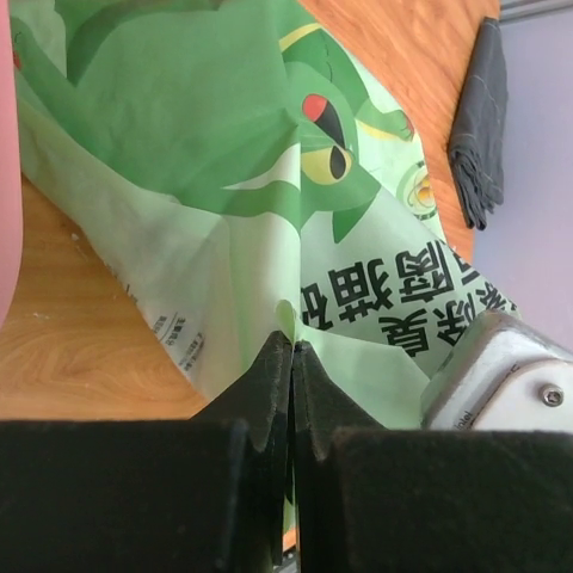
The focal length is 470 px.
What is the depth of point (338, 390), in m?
0.099
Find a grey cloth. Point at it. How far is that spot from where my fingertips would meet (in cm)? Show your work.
Where the fingertips would meet: at (291, 348), depth ≈ 14.9 cm
Grey cloth: at (475, 143), depth ≈ 61.2 cm
Forward = object depth − fingertip depth = 61.2 − 14.9 = 46.3 cm
Right of the fingertips ≈ 24.1 cm
Down from the fingertips ≈ -21.3 cm
Total distance = √(forward² + right² + down²) = √(46.3² + 24.1² + (-21.3)²) = 56.4 cm
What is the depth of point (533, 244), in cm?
73.8
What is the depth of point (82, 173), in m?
0.183
